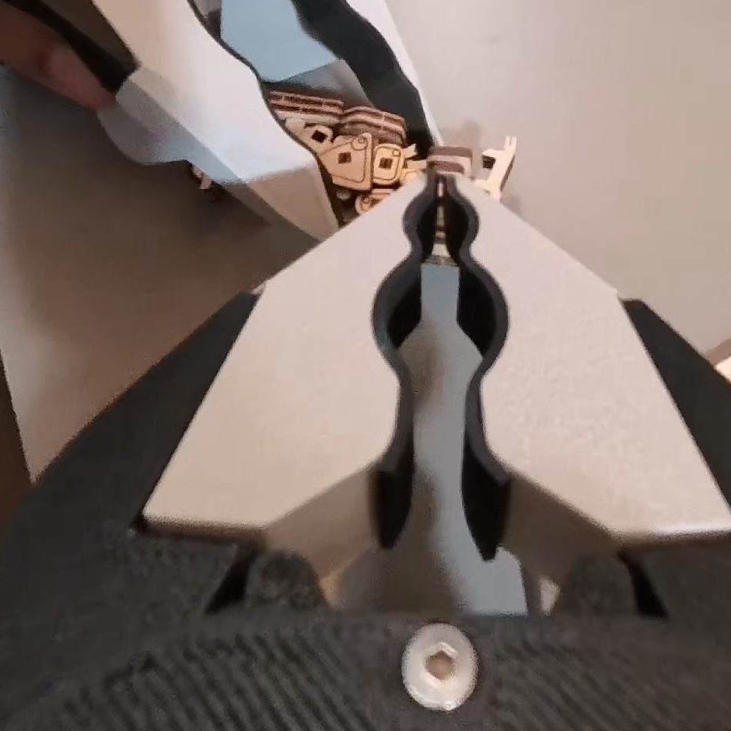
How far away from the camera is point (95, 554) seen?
0.231ft

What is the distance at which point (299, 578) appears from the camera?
6.5cm

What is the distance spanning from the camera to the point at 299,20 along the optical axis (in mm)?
168

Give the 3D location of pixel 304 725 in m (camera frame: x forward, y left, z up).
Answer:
(0.054, 0.004, -0.025)

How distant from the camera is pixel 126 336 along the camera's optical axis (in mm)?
193

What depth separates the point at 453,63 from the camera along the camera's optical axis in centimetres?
18.7

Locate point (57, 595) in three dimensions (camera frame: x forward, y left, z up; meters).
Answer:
(0.068, 0.028, -0.020)

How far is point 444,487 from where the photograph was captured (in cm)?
16.8

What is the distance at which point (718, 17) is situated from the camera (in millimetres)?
171

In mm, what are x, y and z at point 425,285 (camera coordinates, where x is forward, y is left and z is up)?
(178, -18, 25)

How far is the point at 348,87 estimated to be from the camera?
193mm

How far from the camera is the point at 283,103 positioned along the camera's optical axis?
173 mm
